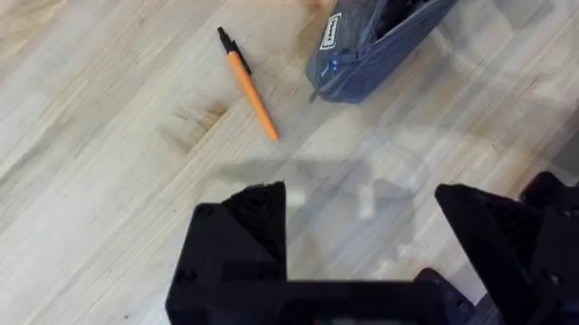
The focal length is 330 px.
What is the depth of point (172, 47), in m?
0.385
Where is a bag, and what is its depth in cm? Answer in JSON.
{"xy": [376, 28], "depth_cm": 30.4}
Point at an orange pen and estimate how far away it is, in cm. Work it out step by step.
Pixel: (238, 62)
Edges: (220, 27), (277, 139)
Span in pixels = √((277 - 220)² + (139 - 27)²) = 126 px
True span ≈ 14.7 cm
Depth = focal length · true span / span in pixels = 330 · 14.7 / 126 = 38.5 cm
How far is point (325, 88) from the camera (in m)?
0.347
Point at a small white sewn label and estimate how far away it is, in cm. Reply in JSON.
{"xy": [328, 41], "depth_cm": 34.1}
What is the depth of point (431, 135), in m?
0.384
